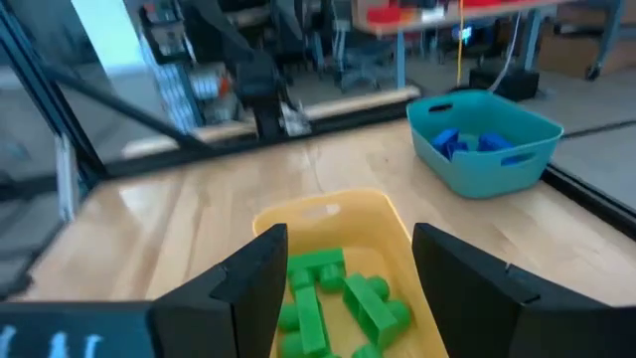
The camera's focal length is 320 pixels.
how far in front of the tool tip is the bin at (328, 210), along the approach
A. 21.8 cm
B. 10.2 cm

A. 21.8 cm

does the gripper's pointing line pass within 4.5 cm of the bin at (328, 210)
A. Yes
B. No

B. No

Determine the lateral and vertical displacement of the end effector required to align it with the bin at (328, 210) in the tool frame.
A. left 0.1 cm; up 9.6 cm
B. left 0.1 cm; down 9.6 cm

B. left 0.1 cm; down 9.6 cm

